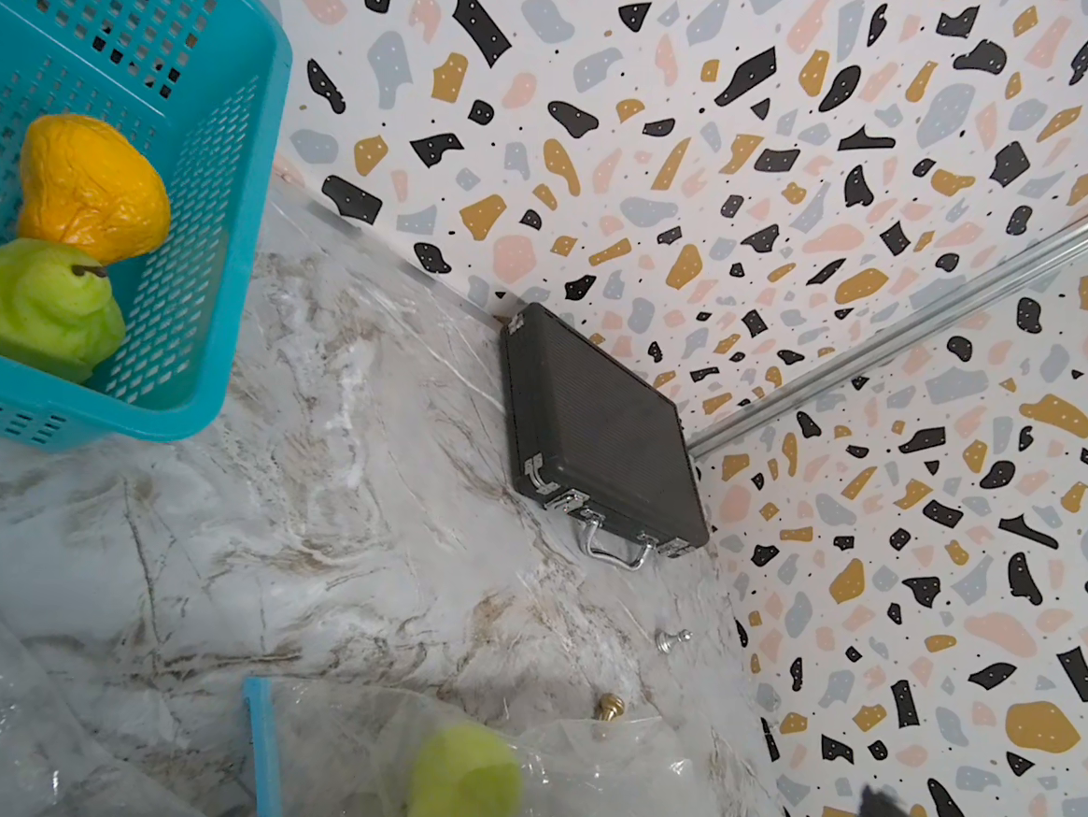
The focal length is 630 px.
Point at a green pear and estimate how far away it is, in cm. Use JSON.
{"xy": [459, 790], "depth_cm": 37.7}
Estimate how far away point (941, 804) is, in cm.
74.8
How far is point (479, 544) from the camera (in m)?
0.561
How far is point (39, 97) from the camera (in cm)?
40.0
